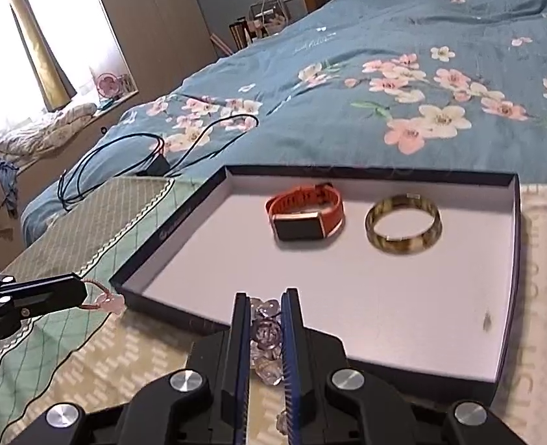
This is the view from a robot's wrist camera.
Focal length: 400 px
The range from the camera to the spot at pixel 505,52 is 809 mm.
As for the spot at pixel 530,329 and the spot at pixel 117,247, the farther away is the spot at pixel 117,247.
In camera coordinates, the spot at pixel 3,125 has a depth of 2079 mm.
